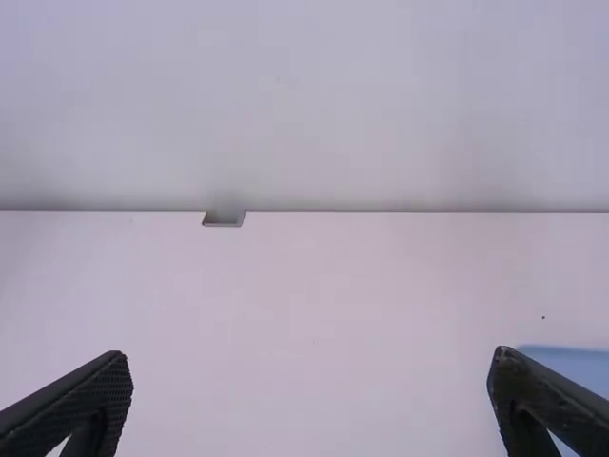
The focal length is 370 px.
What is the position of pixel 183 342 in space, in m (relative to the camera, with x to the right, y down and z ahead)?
(-0.143, 0.128, 0.435)

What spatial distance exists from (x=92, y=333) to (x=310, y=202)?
1.120 ft

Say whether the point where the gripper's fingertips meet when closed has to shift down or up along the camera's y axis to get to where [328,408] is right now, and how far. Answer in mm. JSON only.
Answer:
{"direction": "down", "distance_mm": 138}

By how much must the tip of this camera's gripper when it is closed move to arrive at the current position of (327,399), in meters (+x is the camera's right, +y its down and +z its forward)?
(0.021, 0.131, 0.277)

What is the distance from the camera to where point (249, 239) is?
537mm

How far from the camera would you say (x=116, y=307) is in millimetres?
482

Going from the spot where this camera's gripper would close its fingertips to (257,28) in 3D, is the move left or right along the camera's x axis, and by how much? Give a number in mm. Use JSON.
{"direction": "left", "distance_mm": 53}

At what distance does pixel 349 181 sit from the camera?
53.6 cm

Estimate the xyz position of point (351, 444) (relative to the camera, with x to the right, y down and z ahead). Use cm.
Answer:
(4.2, 19.5, 34.2)

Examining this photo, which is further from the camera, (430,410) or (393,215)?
(393,215)

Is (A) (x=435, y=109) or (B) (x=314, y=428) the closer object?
(B) (x=314, y=428)

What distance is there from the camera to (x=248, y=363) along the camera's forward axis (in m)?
0.408

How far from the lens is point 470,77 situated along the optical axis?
1.342 ft

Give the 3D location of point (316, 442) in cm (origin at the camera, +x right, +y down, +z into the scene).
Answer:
(1.0, 19.5, 34.6)

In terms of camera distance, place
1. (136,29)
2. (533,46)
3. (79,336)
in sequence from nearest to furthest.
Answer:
(533,46)
(136,29)
(79,336)

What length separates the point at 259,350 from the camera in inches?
16.41

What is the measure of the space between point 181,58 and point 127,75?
8.2 centimetres

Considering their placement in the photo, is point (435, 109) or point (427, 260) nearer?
point (435, 109)

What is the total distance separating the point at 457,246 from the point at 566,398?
444mm

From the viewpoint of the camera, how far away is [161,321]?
0.458 meters

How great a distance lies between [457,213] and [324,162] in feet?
0.659

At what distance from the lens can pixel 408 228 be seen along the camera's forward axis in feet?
1.693

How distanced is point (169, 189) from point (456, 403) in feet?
1.616

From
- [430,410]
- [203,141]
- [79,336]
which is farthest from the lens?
[203,141]

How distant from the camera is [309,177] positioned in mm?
540

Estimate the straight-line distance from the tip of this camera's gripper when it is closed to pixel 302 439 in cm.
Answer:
30.0
